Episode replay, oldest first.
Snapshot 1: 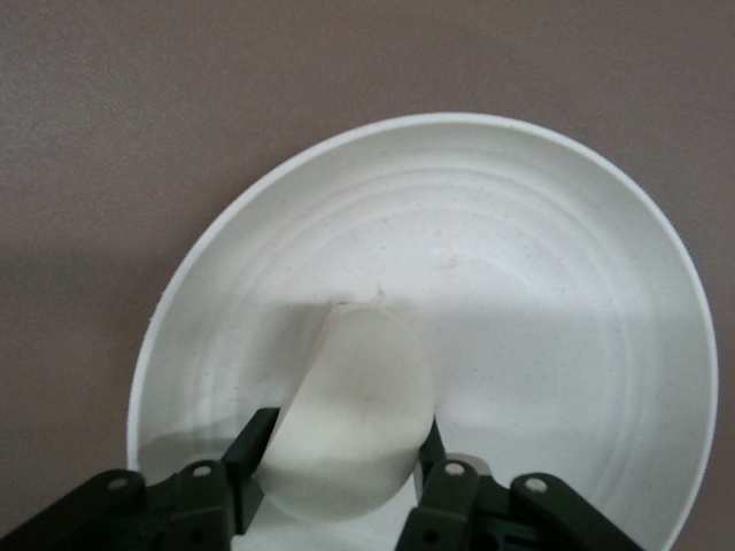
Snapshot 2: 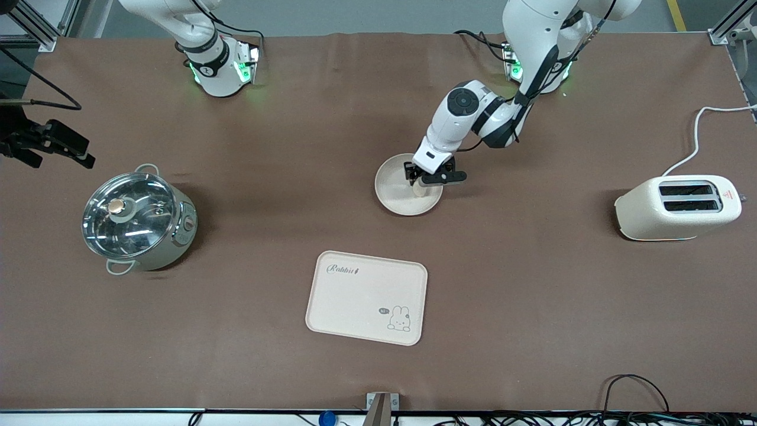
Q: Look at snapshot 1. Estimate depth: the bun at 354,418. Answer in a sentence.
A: The estimated depth of the bun at 354,418 from the camera is 12.4 centimetres.
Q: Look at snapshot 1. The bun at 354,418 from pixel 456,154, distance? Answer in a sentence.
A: The real-world distance between the bun at 354,418 and pixel 456,154 is approximately 8.6 centimetres.
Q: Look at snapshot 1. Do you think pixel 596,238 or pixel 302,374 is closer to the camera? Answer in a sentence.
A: In the comparison between pixel 596,238 and pixel 302,374, the closer to the camera is pixel 302,374.
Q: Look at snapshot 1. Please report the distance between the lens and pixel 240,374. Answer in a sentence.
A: The z-distance from the camera to pixel 240,374 is 14.5 centimetres.
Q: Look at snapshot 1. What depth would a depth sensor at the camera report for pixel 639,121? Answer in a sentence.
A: Pixel 639,121 is at a depth of 16.9 centimetres.
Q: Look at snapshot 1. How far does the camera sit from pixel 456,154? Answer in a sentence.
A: Pixel 456,154 has a depth from the camera of 14.0 centimetres.
